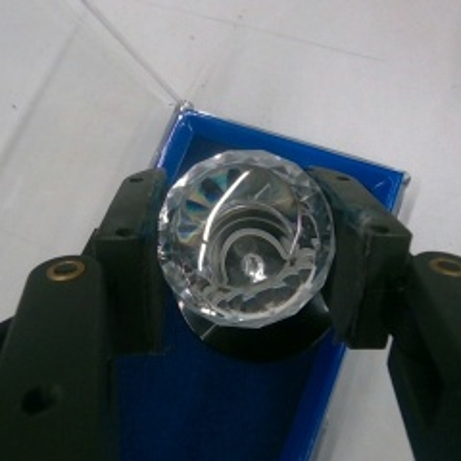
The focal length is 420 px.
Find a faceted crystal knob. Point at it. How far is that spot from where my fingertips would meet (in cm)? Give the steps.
Where the fingertips would meet: at (234, 212), depth ≈ 10.8 cm
Faceted crystal knob: at (244, 218), depth ≈ 9.4 cm
Ahead = object depth - fingertip depth = 9.4 - 10.8 = -1.4 cm
Right of the fingertips ≈ 0.2 cm
Down from the fingertips ≈ 0.2 cm
Straight-line distance = √(ahead² + right² + down²) = √((-1.4)² + 0.2² + 0.2²) = 1.4 cm
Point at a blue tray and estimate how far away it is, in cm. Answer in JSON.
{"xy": [210, 408], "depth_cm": 13.1}
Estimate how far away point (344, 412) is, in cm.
13.8
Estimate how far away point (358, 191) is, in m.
0.099
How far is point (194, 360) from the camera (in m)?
0.135
